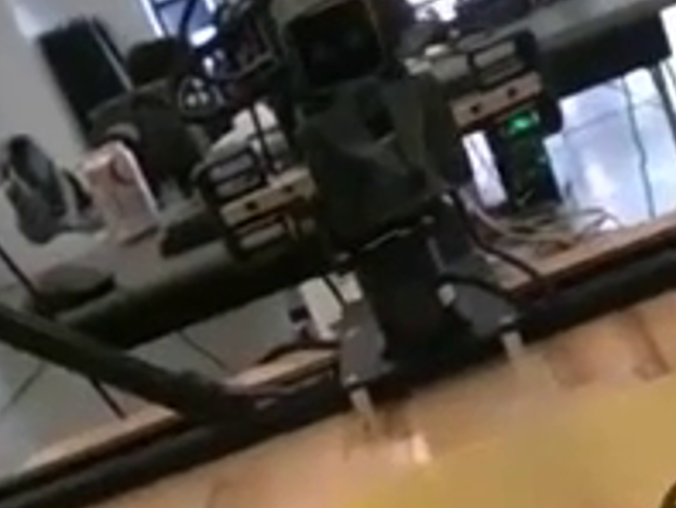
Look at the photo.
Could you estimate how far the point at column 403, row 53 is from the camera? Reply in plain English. 0.577 m.
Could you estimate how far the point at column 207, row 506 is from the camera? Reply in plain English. 0.688 m.
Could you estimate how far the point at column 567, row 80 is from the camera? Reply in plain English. 1.123 m.
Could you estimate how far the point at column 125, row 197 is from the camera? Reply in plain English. 1.435 m.
